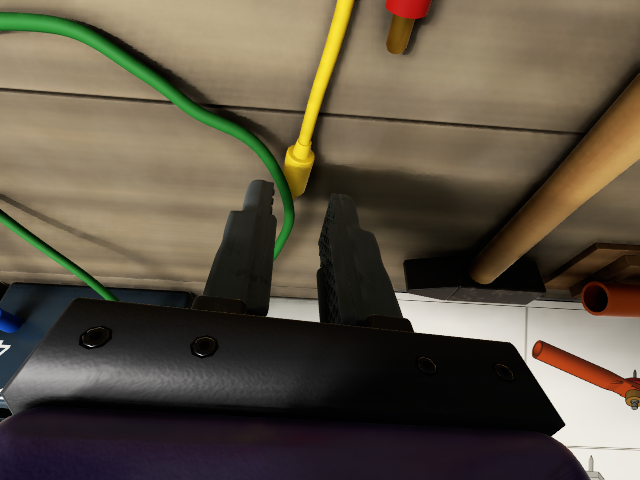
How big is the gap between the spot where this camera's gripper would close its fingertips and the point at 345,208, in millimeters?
27

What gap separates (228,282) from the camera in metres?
0.086

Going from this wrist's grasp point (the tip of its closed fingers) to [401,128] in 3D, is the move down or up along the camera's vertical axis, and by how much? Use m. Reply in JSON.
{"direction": "up", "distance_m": 0.043}

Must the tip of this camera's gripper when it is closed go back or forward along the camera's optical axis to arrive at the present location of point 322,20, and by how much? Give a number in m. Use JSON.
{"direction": "back", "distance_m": 0.029}

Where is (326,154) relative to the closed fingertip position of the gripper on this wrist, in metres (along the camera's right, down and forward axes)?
(0.014, -0.034, 0.026)

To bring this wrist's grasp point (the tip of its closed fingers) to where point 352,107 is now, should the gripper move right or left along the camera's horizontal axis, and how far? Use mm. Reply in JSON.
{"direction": "right", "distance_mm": 26}

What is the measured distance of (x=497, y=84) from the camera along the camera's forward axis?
14.2 cm

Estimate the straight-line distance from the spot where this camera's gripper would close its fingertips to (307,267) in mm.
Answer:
141

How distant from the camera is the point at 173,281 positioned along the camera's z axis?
321 mm

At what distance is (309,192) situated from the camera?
20.5cm

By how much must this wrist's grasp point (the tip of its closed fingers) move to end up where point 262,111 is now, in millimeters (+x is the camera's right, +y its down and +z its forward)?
(-17, -50, 5)

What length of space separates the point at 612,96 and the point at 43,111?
267 mm

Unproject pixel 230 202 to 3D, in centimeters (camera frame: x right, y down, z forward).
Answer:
(-5.9, -2.5, 21.6)

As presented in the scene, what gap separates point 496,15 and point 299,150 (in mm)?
94

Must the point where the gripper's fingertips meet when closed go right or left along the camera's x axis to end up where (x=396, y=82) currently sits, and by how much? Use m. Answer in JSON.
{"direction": "right", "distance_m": 0.044}

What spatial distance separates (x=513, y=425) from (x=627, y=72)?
6.26 inches

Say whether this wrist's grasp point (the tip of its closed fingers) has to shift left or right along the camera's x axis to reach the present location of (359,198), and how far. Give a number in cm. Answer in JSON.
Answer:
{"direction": "right", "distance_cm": 3.6}

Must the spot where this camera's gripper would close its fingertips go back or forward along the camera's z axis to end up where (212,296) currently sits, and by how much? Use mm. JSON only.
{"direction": "back", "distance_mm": 73}

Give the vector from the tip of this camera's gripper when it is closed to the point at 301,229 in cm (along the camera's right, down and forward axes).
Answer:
(-0.3, 0.5, 8.7)

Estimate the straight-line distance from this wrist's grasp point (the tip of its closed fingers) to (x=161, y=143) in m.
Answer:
0.088
